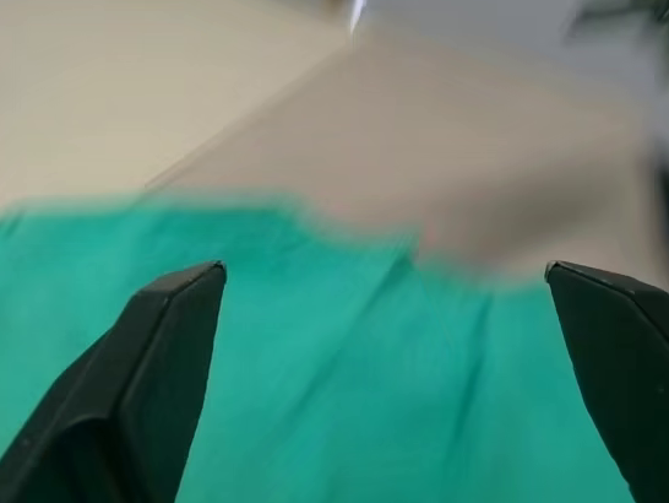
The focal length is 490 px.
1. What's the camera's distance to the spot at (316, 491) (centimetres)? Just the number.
20.1
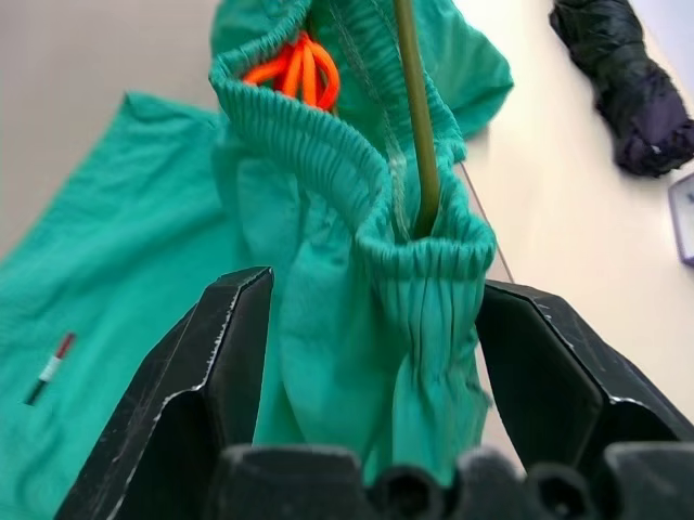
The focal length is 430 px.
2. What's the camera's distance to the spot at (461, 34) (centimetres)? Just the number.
27.9
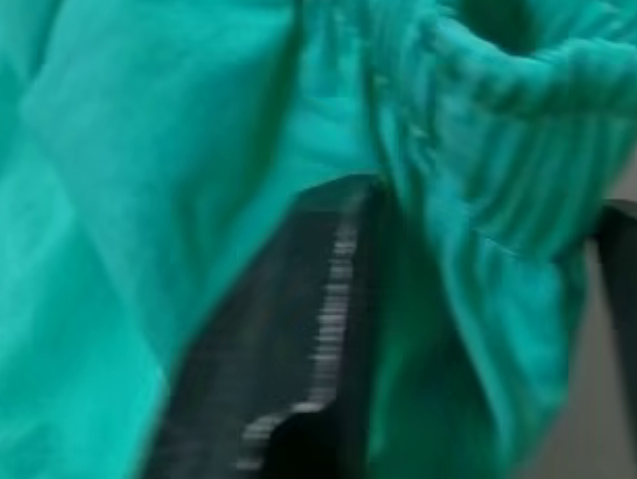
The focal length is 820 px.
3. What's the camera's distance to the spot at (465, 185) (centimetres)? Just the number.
8.2
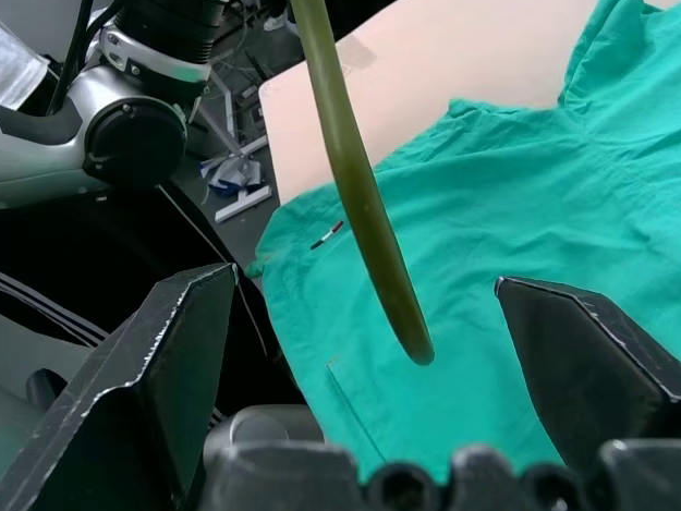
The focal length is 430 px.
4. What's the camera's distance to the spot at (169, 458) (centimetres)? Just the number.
6.4
